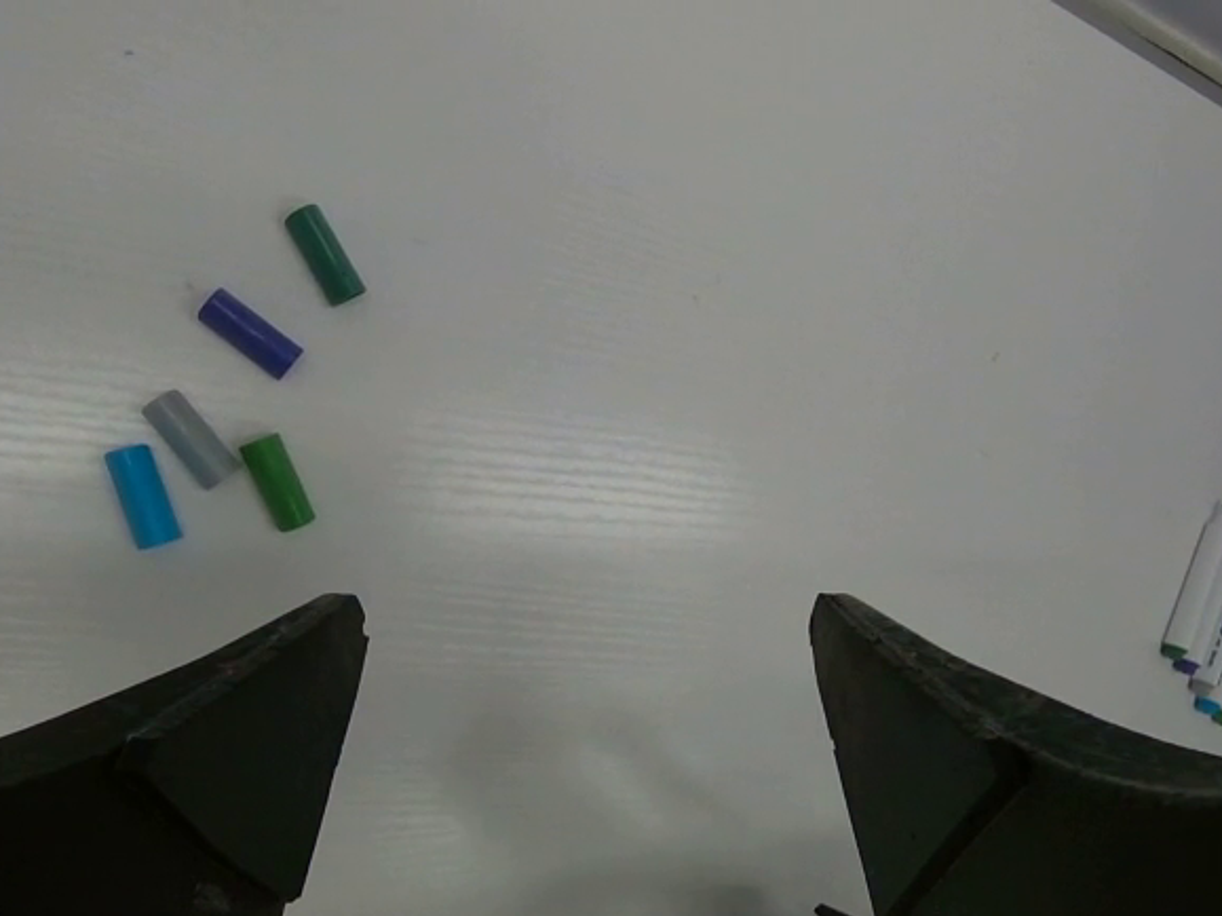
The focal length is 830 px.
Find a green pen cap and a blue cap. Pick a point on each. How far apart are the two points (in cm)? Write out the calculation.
Green pen cap: pixel (266, 459), depth ≈ 25.4 cm
Blue cap: pixel (131, 465), depth ≈ 23.7 cm
Gap in the image plane ≈ 3.3 cm
Depth gap = 25.4 - 23.7 = 1.7 cm
Total distance = √(gap in the image plane² + depth gap²) = √(3.3² + 1.7²) = 3.7 cm
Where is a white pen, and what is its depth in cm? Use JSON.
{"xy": [1182, 627], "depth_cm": 49.9}
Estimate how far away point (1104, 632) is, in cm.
46.9
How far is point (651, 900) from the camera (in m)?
0.335
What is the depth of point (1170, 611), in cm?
50.0
